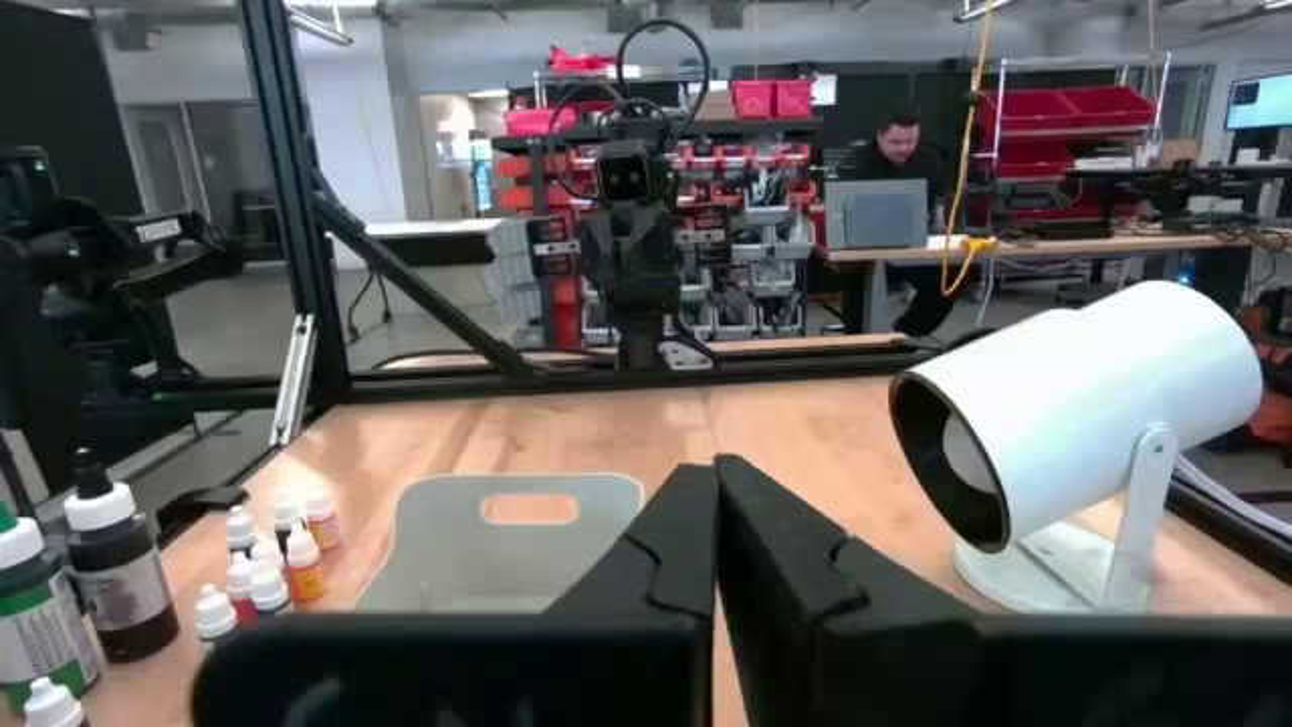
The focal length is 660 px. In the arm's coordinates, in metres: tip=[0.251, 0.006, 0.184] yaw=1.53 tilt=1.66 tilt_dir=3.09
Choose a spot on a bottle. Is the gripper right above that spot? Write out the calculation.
Bottle: at (114, 556)
Where the gripper would land: below the image
Gap right in the image ≈ -0.299 m
Gap up in the image ≈ 0.205 m
Image right, in the arm's axes = (cos(yaw), sin(yaw)) = (cos(1.53), sin(1.53)) = (0.041, 0.999)
Image up, in the arm's axes = (-sin(yaw), cos(yaw)) = (-0.999, 0.041)
Move = gap right × image right + gap up × image up = -0.299 × (0.041, 0.999) + 0.205 × (-0.999, 0.041) = (-0.217, -0.290) m
Target = tip + move = (0.251, 0.006) + (-0.217, -0.290) = (0.034, -0.284) m
Distance to move = √((-0.217)² + (-0.290)²) = 0.362 m
Lined up (within 0.02 m)? 0.362 ≥ 0.02, so no
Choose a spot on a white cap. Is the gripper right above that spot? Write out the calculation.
White cap: at (217, 616)
Where the gripper would land: below the image
Gap right in the image ≈ -0.246 m
Gap up in the image ≈ 0.196 m
Image right, in the arm's axes = (cos(yaw), sin(yaw)) = (cos(1.53), sin(1.53)) = (0.041, 0.999)
Image up, in the arm's axes = (-sin(yaw), cos(yaw)) = (-0.999, 0.041)
Move = gap right × image right + gap up × image up = -0.246 × (0.041, 0.999) + 0.196 × (-0.999, 0.041) = (-0.206, -0.238) m
Target = tip + move = (0.251, 0.006) + (-0.206, -0.238) = (0.045, -0.232) m
Distance to move = √((-0.206)² + (-0.238)²) = 0.315 m
Lined up (within 0.02 m)? 0.315 ≥ 0.02, so no
